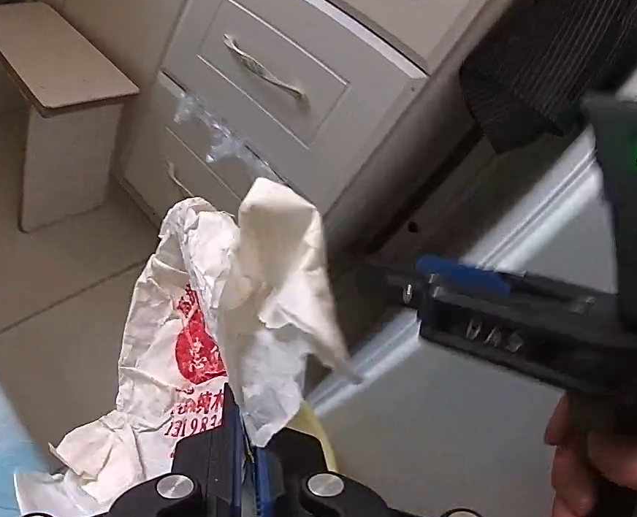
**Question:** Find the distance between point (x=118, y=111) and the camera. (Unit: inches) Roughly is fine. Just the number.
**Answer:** 25

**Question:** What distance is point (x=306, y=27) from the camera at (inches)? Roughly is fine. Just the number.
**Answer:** 19

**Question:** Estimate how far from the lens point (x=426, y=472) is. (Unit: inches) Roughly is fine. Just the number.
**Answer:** 17

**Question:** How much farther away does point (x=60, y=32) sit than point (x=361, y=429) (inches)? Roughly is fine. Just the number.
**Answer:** 7

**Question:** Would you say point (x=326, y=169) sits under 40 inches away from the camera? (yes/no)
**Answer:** Yes

